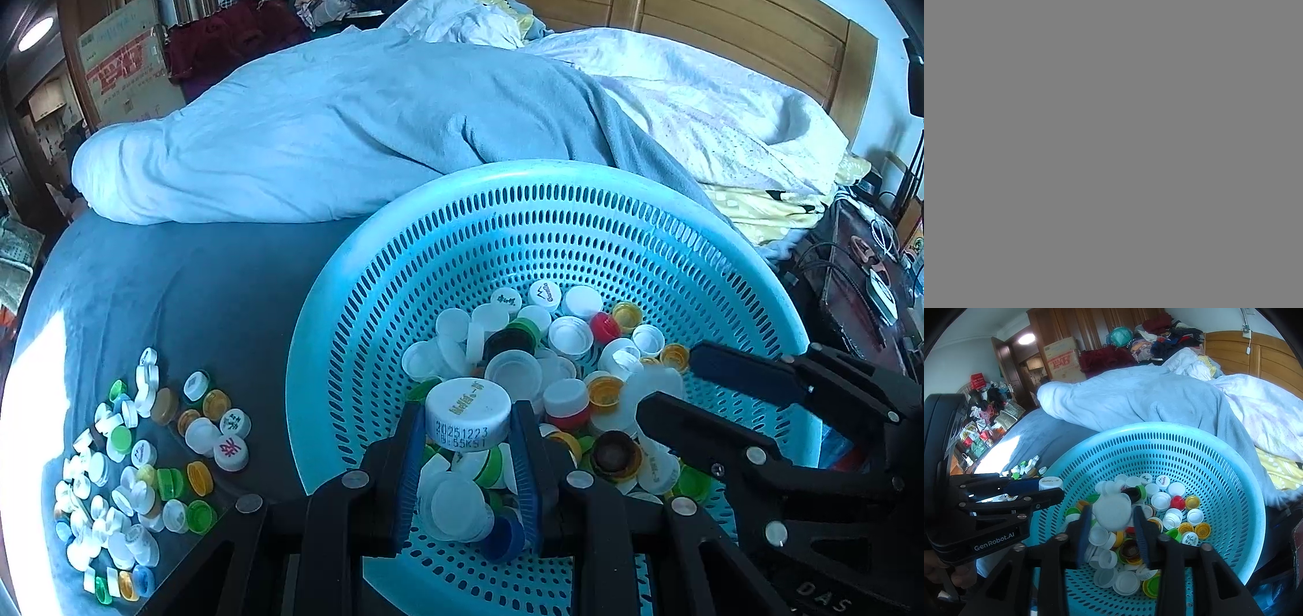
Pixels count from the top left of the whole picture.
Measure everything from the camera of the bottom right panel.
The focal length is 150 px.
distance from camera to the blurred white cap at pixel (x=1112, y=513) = 11.4 cm.
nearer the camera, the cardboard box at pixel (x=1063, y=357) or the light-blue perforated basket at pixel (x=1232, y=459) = The light-blue perforated basket.
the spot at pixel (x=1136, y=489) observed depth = 28.5 cm.
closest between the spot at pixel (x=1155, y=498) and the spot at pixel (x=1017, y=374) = The spot at pixel (x=1155, y=498).
